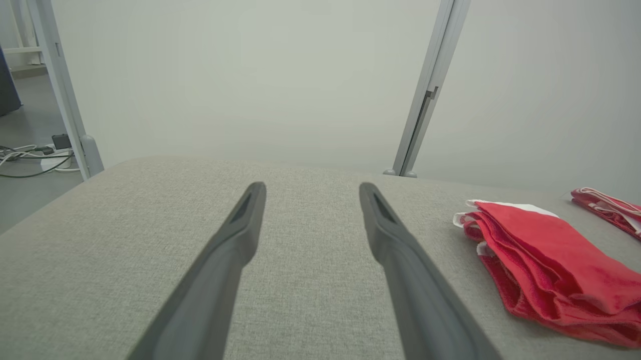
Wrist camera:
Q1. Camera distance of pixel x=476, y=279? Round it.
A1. approx. 10 in

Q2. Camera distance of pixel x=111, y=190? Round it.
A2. approx. 14 in

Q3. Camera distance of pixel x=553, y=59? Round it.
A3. approx. 25 in

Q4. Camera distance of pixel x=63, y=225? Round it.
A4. approx. 11 in

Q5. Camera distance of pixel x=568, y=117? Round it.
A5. approx. 27 in

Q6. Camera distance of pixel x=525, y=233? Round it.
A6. approx. 10 in

